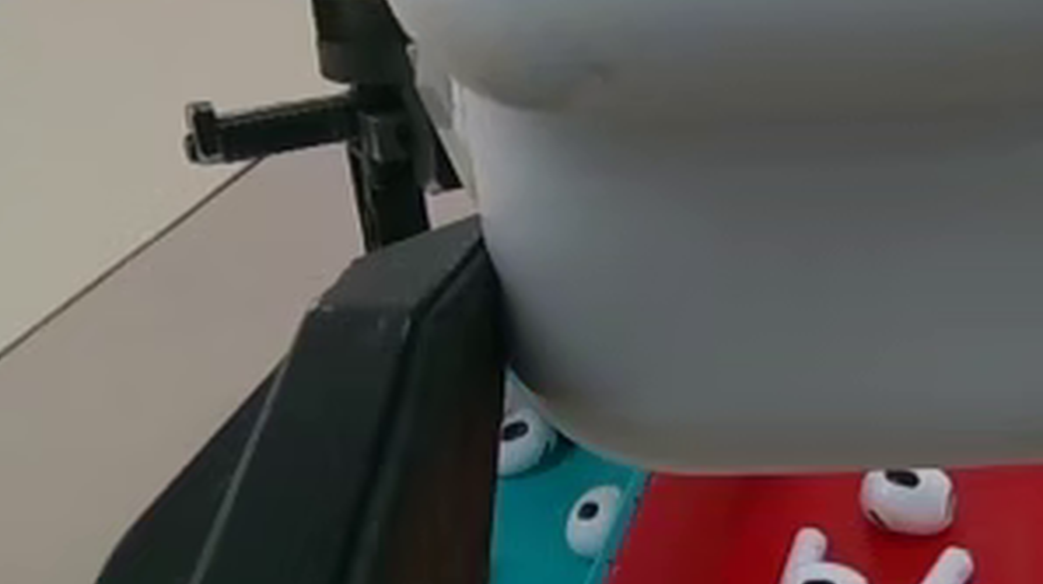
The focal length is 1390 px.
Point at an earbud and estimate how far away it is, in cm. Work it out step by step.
Position in the image: (911, 501)
Edges: (862, 501), (953, 501)
Size in pixels = 953 - 862 = 91 px
Real size ≈ 1.7 cm
Depth = focal length × real size / size in pixels = 1390 × 1.7 / 91 = 26.0 cm
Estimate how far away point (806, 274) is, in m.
0.089
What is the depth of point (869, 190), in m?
0.086
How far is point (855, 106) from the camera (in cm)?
8.0
